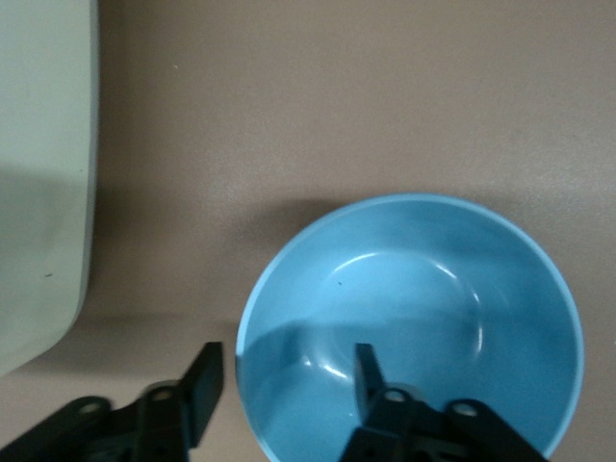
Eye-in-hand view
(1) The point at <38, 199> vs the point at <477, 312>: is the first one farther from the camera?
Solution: no
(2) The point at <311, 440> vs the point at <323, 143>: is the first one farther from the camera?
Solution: no
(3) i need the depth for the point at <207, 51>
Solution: 18.4 centimetres
